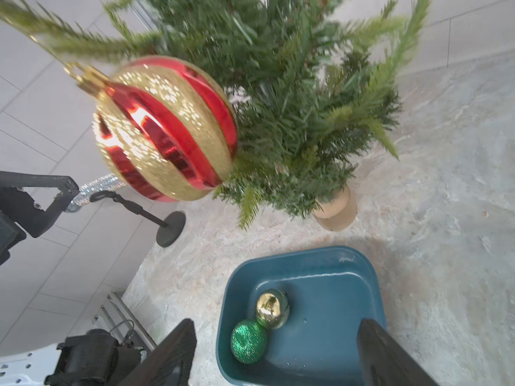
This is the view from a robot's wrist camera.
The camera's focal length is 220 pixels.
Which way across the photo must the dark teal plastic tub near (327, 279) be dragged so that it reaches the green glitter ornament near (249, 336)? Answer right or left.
Left
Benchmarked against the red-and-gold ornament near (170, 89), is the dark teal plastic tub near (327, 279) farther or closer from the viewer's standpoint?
Farther
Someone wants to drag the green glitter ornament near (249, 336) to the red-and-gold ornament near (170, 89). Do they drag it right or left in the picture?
Left
